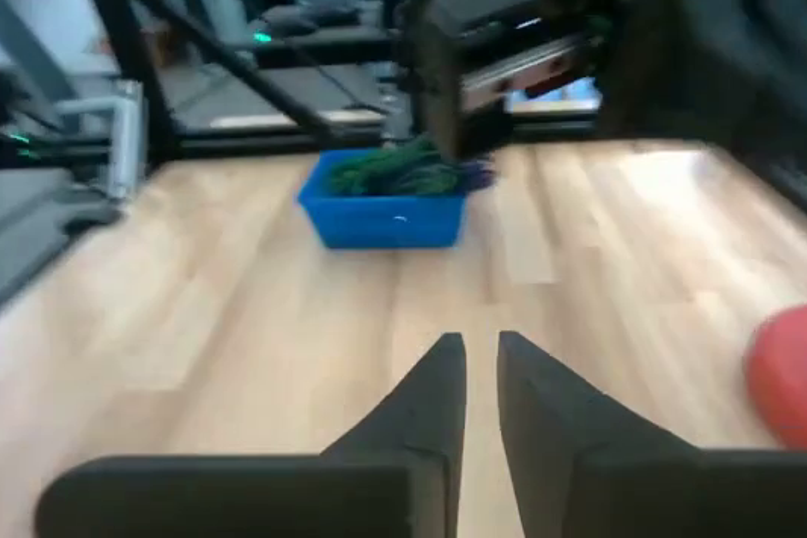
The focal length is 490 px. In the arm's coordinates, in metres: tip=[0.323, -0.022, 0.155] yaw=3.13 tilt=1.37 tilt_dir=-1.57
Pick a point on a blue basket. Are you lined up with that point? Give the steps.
Blue basket: pixel (358, 222)
Spot straight below the gripper: below the image
Gap right in the image ≈ -0.087 m
Gap up in the image ≈ 0.301 m
Image right, in the arm's axes = (cos(yaw), sin(yaw)) = (cos(3.13), sin(3.13)) = (-1.000, 0.012)
Image up, in the arm's axes = (-sin(yaw), cos(yaw)) = (-0.012, -1.000)
Move = gap right × image right + gap up × image up = -0.087 × (-1.000, 0.012) + 0.301 × (-0.012, -1.000) = (0.083, -0.302) m
Goal = tip + move = (0.323, -0.022) + (0.083, -0.302) = (0.406, -0.324) m
Length of the move = √(0.083² + (-0.302)²) = 0.313 m
Lined up (within 0.02 m)? 0.313 ≥ 0.02, so no
